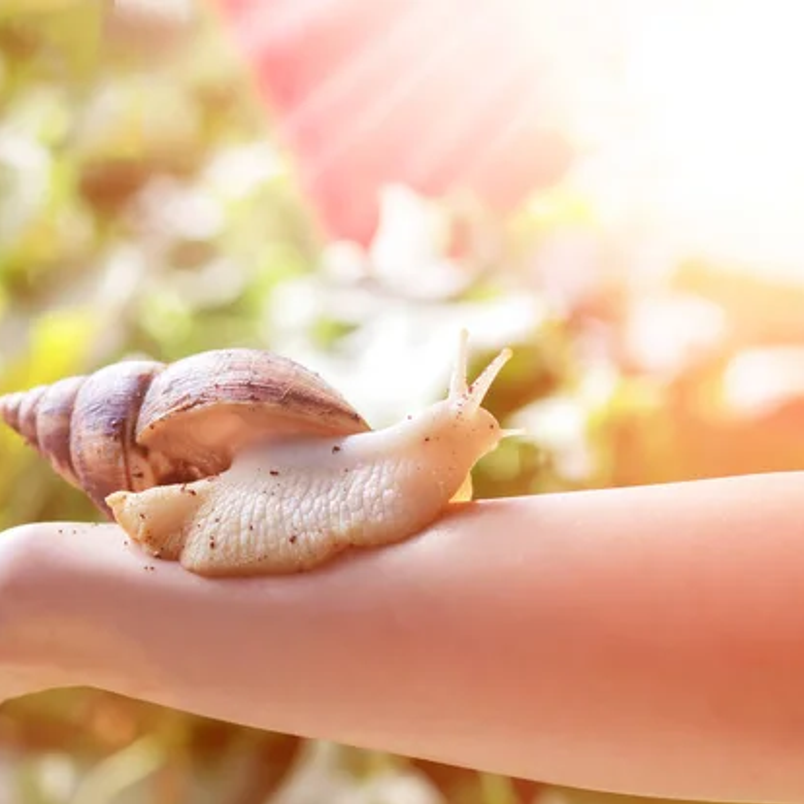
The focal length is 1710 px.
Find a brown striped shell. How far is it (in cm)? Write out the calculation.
Location: (169, 416)
Edges: (22, 435), (340, 397)
Size in pixels = √((340 − 22)² + (435 − 397)²) = 320 px
Real size ≈ 7.9 cm
Depth = focal length × real size / size in pixels = 1710 × 7.9 / 320 = 42.2 cm
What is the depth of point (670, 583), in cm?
35.3
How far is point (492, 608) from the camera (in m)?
0.364
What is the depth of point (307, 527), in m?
0.394
